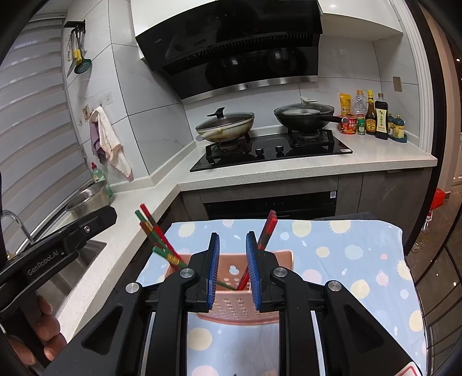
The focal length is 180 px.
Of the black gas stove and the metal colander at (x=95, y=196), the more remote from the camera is the black gas stove.
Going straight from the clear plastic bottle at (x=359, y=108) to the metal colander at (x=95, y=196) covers 155.3cm.
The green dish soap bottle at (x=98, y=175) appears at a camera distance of 78.1cm.
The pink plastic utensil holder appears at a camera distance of 23.2cm.
